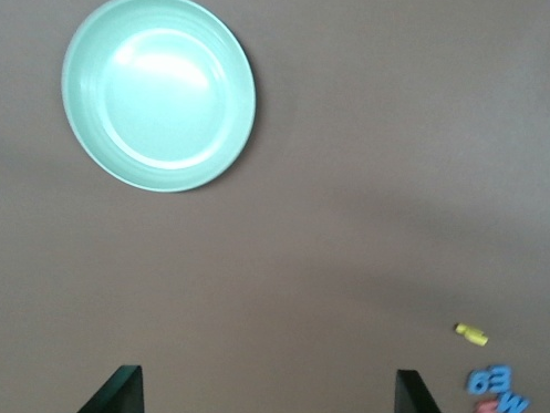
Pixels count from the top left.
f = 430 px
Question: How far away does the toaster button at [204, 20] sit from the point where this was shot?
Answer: I don't see any toaster button in this image.

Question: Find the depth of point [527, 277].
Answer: Maybe 513 millimetres.

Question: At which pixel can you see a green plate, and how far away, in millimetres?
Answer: [158, 91], 479 millimetres

